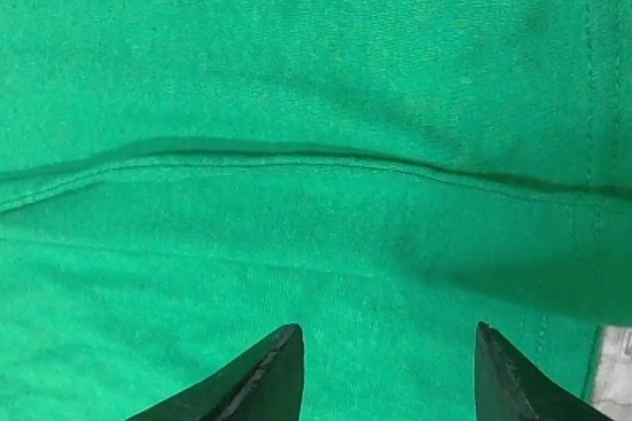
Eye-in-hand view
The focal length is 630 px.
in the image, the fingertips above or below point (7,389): Above.
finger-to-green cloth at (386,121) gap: 0.059 m.
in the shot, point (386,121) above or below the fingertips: Above.
